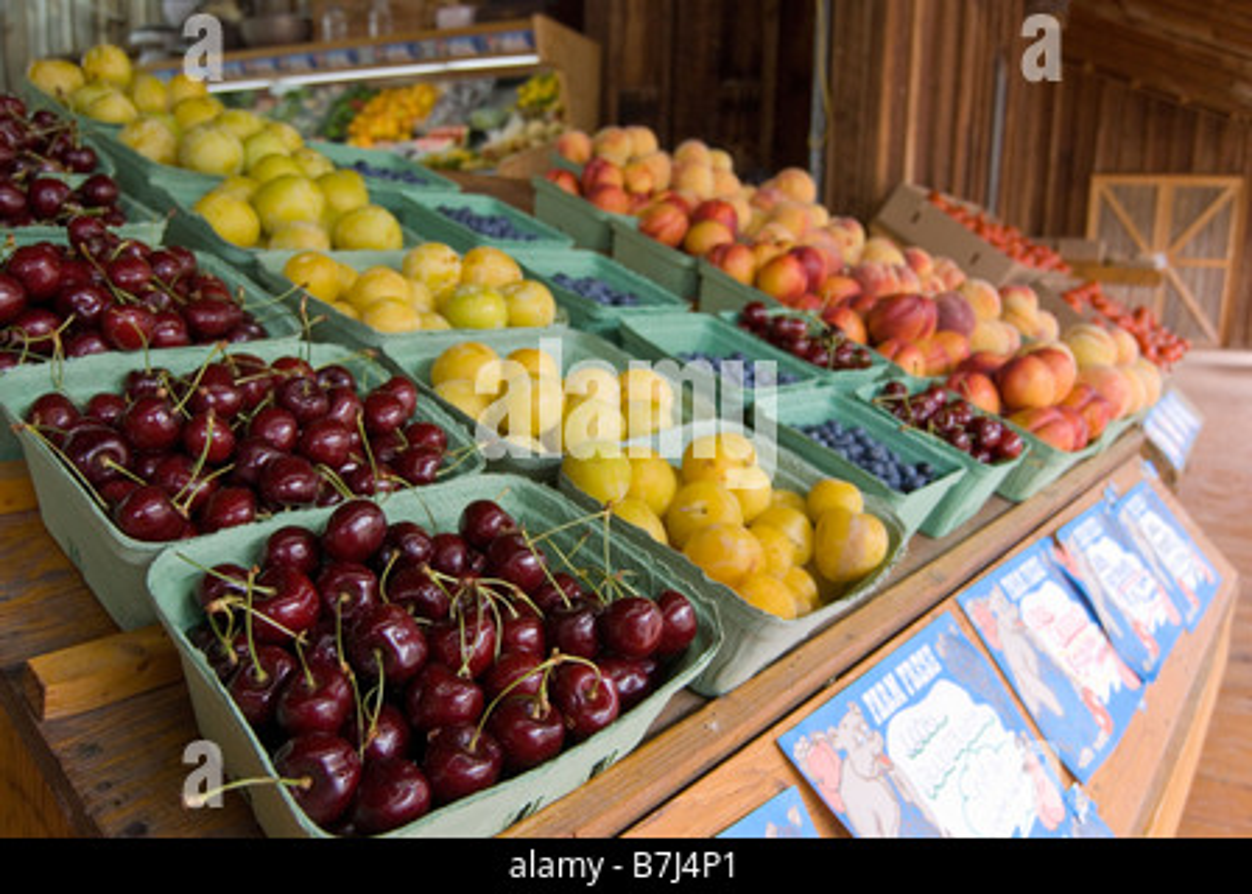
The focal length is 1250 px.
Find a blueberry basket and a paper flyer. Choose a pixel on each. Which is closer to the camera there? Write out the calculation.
Blueberry basket: pixel (599, 289), depth: about 87.5 cm
Paper flyer: pixel (932, 750), depth: about 58.1 cm
Depths: 58.1 < 87.5
Closer to the camera: paper flyer
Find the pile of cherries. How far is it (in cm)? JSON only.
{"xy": [426, 657], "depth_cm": 40.6}
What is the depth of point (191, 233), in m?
0.755
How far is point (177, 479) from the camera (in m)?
0.462
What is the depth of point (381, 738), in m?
0.384
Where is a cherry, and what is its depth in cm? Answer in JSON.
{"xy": [319, 775], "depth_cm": 36.2}
